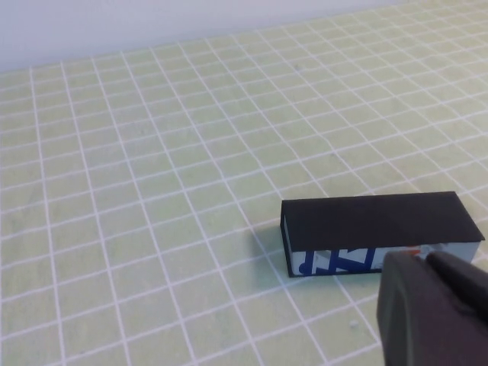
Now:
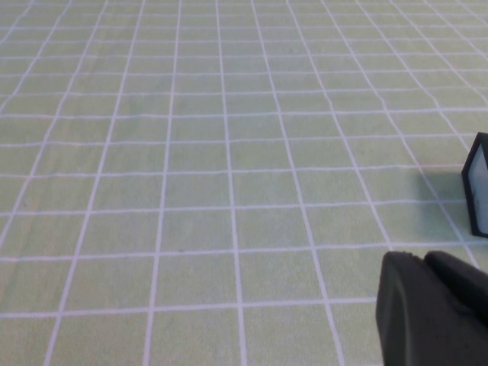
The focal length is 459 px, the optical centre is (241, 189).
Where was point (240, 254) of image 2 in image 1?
[128, 342]
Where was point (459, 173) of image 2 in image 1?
[278, 226]
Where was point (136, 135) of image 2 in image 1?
[22, 253]
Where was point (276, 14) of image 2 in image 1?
[124, 92]
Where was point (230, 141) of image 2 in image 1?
[104, 239]
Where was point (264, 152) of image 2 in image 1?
[134, 242]
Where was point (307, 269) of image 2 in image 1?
[179, 340]
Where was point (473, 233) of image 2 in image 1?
[289, 276]
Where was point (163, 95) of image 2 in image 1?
[38, 205]
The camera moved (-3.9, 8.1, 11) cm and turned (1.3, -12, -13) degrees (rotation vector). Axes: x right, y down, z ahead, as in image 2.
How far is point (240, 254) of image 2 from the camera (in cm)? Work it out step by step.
Same point in image 1: (128, 342)
Lens distortion: small
Corrected for the turn = (128, 342) rotated by (-1.3, 12, 13) degrees = (194, 330)
Disparity in y = 330 - 254 = 76 px
Pixels from centre = 330 - 189 = 141 px
Depth = (focal length * move down - pixels from centre * move ahead) / disparity = (459 * 8.1 - 141 * 11) / 76 = (3717.9 - 1551) / 76 = 2166.9 / 76 = 28.5 cm
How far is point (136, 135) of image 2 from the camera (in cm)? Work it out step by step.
Same point in image 1: (22, 253)
Lens distortion: small
Corrected for the turn = (22, 253) rotated by (-1.3, 12, 13) degrees = (121, 222)
Disparity in y = 222 - 135 = 87 px
Pixels from centre = 222 - 189 = 33 px
Depth = (focal length * move down - pixels from centre * move ahead) / disparity = (459 * 8.1 - 33 * 11) / 87 = (3717.9 - 363) / 87 = 3354.9 / 87 = 38.6 cm
